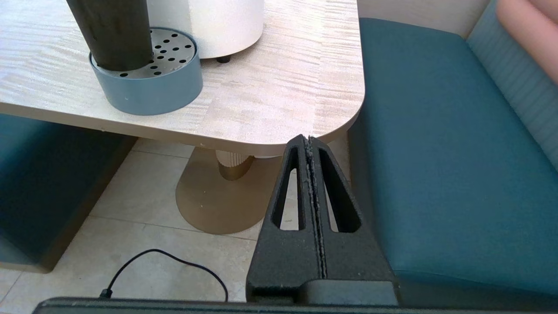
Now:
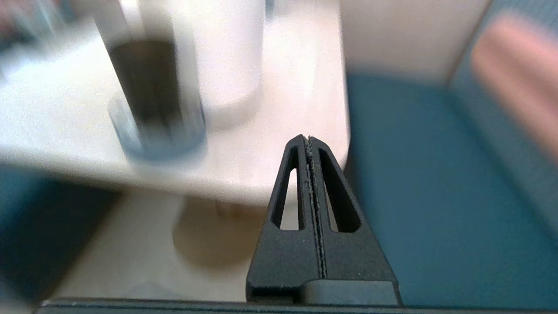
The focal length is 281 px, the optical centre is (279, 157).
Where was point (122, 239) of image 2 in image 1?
[125, 204]
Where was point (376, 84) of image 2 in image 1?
[389, 41]
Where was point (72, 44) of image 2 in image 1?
out of view
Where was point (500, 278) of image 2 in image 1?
[516, 243]
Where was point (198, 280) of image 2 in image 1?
[203, 244]
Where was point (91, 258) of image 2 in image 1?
[96, 223]
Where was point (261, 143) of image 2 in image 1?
[265, 94]
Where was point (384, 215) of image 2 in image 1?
[395, 179]
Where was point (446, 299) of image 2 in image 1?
[459, 264]
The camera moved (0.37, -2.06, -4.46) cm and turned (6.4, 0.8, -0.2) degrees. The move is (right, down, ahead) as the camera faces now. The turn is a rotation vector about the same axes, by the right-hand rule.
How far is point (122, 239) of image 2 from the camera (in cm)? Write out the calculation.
Same point in image 1: (125, 204)
Lens distortion: small
Corrected for the turn = (125, 204) rotated by (-6.4, -0.8, 0.2) degrees = (116, 237)
Disparity in x = 116 - 122 = -6 px, too small to triangulate
Depth ≈ 107.3 cm
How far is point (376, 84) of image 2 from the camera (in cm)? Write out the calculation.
Same point in image 1: (389, 41)
Lens distortion: small
Corrected for the turn = (389, 41) rotated by (-6.4, -0.8, 0.2) degrees = (381, 77)
Disparity in y = 77 - 84 = -7 px, too small to triangulate
Depth ≈ 124.7 cm
